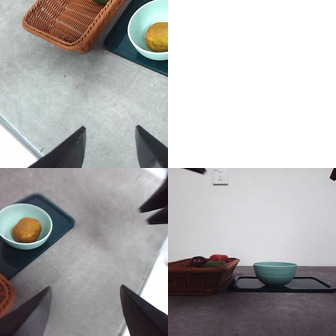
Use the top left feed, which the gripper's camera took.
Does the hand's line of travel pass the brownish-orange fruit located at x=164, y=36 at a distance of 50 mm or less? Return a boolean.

False

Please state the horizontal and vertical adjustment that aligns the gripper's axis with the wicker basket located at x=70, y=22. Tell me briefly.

That's 97 mm left and 65 mm up.

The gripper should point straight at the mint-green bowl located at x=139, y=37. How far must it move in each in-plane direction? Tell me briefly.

It needs 56 mm right and 39 mm up.

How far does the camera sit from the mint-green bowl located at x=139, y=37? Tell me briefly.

The depth is 347 mm.

